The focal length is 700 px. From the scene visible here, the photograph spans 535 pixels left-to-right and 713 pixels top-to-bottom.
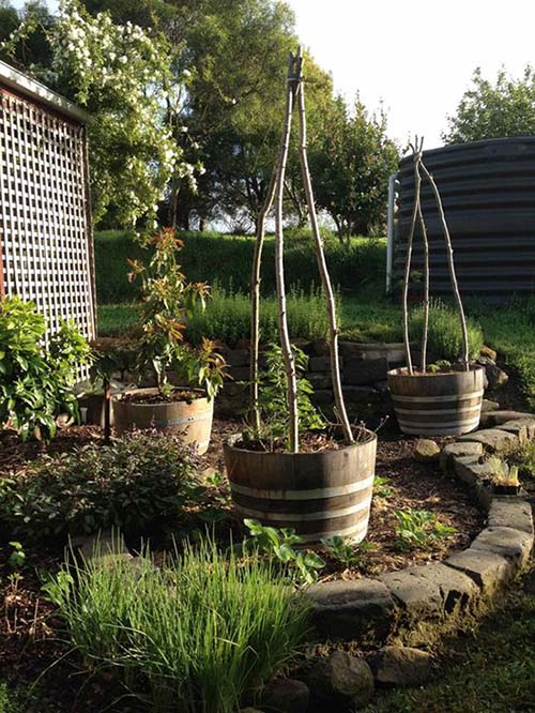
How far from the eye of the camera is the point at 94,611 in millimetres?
2189

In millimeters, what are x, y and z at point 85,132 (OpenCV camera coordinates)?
(-1786, -2195, 6898)

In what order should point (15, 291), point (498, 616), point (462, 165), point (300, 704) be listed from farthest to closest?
point (462, 165), point (15, 291), point (498, 616), point (300, 704)

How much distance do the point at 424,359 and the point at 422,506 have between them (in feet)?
6.51

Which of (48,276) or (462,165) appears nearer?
(48,276)

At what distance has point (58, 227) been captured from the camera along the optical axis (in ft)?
20.5

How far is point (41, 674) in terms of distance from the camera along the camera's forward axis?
2.10 m

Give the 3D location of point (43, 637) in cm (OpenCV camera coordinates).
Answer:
(-76, 95, 238)

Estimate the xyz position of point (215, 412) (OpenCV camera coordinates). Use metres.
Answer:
(-0.45, 0.48, 6.07)

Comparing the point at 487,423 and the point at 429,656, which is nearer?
the point at 429,656

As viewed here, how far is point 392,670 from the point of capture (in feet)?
7.55

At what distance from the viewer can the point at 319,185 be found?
1622 cm

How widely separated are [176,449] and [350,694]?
1.59m

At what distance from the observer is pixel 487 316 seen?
26.8 feet

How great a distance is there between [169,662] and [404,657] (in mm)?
810

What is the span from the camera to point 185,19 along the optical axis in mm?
21000

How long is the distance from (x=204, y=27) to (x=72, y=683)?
20.5m

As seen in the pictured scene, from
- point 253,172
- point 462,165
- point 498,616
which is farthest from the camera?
point 253,172

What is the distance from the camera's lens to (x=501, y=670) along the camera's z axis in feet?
7.40

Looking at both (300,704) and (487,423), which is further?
(487,423)

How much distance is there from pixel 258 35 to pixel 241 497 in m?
20.4

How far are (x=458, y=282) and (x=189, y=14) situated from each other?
1596 cm

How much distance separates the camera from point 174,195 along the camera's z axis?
17641mm
